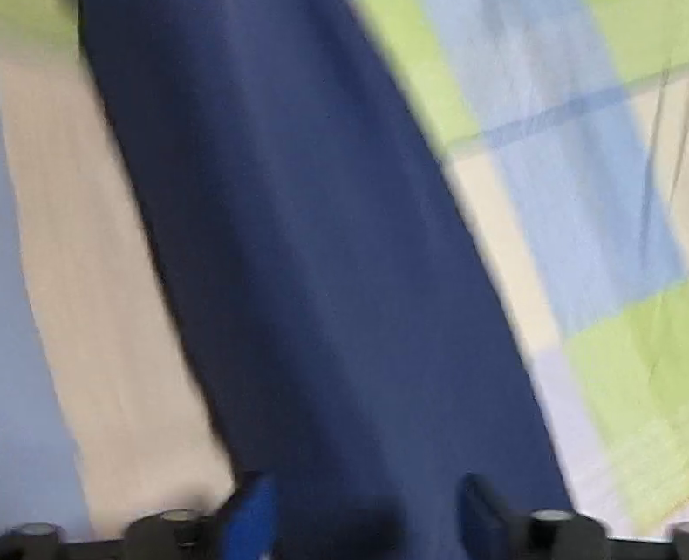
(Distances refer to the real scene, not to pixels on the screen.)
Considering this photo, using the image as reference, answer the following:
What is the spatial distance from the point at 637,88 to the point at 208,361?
48.8 cm

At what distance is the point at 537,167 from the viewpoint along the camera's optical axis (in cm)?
53.1

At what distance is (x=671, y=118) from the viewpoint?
1.717ft

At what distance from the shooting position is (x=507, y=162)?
1.739ft

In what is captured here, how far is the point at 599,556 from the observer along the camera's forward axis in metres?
0.079

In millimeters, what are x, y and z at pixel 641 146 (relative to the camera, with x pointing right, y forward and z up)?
(258, 528, 121)

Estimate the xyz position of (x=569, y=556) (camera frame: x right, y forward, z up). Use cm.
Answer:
(3.0, 7.9, -3.7)

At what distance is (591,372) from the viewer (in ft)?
1.646

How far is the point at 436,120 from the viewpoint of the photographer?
52.9cm

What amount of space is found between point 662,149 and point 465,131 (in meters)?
0.179

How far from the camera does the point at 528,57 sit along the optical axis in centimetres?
53.6

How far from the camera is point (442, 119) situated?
0.529 metres

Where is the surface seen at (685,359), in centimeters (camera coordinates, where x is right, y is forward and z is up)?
(29.3, 50.9, -6.5)

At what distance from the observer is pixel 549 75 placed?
534 millimetres
